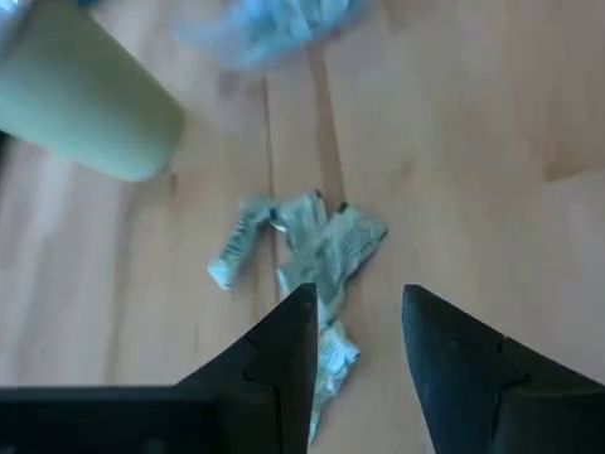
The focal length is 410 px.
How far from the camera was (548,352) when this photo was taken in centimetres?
13.9

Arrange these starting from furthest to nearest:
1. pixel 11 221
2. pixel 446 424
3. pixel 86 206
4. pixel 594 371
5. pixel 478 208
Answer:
pixel 11 221, pixel 86 206, pixel 478 208, pixel 594 371, pixel 446 424

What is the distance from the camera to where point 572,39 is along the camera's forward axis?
0.177 metres

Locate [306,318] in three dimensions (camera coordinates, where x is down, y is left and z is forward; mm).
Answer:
(19, -1, 84)

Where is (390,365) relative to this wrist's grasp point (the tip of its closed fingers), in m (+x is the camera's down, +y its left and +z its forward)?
(0.037, -0.020, 0.058)

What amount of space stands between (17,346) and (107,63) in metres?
0.221

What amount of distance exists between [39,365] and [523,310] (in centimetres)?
31.1

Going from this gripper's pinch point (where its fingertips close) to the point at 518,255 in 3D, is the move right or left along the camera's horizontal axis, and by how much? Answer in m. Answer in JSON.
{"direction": "right", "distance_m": 0.069}

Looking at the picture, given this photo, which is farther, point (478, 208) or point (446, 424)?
point (478, 208)

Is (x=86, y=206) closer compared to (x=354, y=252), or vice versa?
(x=354, y=252)

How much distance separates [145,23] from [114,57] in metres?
0.185

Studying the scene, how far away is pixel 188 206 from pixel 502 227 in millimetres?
192

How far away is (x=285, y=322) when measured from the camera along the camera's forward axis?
0.082 metres

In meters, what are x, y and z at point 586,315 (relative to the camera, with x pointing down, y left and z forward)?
(0.031, -0.100, 0.137)

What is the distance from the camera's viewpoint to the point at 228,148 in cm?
27.4

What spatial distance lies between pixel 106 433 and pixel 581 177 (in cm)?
17.8

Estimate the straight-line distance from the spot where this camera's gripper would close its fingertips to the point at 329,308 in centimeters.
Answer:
7.7

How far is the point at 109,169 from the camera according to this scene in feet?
0.972

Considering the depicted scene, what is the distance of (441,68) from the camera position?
0.209m

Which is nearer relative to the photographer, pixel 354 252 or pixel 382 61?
pixel 354 252

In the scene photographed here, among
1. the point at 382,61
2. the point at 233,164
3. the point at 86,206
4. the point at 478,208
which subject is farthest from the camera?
the point at 86,206

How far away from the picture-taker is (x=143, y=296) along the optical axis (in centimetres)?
26.2

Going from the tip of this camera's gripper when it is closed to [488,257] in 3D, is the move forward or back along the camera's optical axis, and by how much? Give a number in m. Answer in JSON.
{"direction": "forward", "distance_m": 0.053}

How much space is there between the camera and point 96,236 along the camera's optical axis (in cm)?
31.7

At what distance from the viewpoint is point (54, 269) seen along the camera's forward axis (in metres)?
0.330

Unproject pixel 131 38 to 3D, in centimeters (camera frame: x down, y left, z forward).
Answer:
(-19.0, 17.2, 42.0)

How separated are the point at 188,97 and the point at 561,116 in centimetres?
25.8
